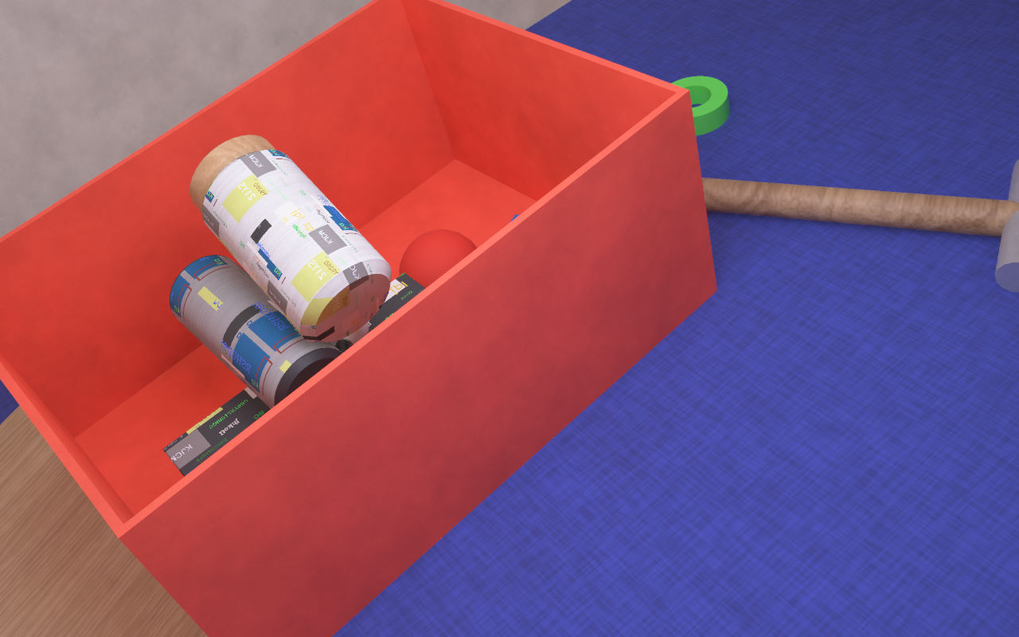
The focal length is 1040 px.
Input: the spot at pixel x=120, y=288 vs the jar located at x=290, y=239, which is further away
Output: The spot at pixel x=120, y=288.
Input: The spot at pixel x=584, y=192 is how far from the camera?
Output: 599mm.
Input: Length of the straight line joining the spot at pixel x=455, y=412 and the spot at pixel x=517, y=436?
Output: 65mm.
